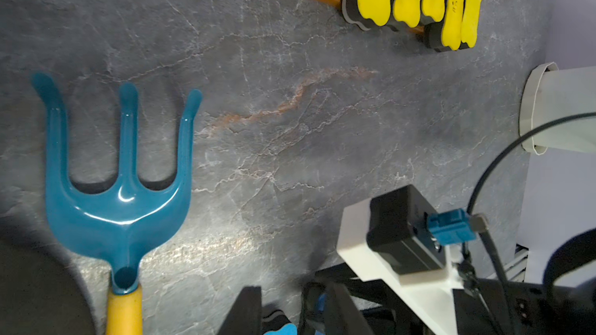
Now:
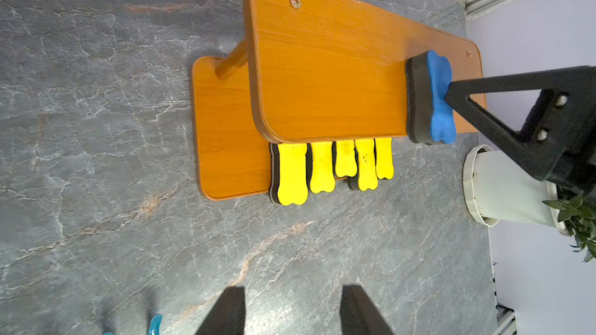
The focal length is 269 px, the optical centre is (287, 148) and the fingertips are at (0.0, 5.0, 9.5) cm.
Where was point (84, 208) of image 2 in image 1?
out of view
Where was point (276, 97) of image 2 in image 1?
out of view
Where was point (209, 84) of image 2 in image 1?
out of view
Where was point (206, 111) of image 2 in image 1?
out of view
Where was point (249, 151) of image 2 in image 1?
out of view
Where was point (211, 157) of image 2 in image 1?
out of view
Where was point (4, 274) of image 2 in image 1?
out of view
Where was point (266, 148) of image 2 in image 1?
out of view
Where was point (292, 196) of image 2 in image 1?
[372, 9]
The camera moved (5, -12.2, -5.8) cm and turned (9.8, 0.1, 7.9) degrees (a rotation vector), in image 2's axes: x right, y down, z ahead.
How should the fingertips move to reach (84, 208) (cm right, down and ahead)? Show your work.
Same point in image 1: out of view, so can't triangulate
Depth by eye ~ 21.2 cm
Right of the camera ~ -16.2 cm
Down from the camera ~ 4.5 cm
From the fingertips = (right, down, depth) - fingertips = (-16.2, 4.5, 21.2) - (0.0, 5.0, 9.5) = (-16.2, -0.5, 11.7) cm
Between the fingers? no
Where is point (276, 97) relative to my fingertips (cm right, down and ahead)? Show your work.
Same point in image 1: out of view, so can't triangulate
Depth by eye ~ 15.1 cm
Right of the camera ~ -0.7 cm
Down from the camera ~ -2.7 cm
From the fingertips = (right, down, depth) - fingertips = (-0.7, -2.7, 15.1) - (0.0, 5.0, 9.5) = (-0.7, -7.7, 5.6) cm
Between the fingers? no
